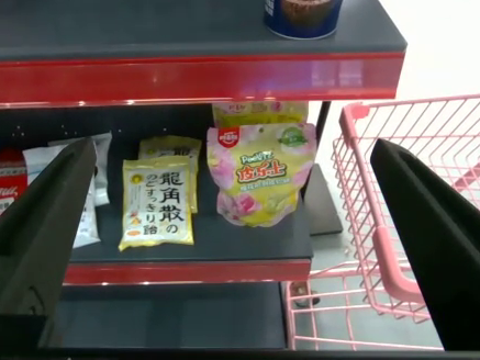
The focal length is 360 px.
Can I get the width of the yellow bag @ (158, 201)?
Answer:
Around 14.1cm, I'd say.
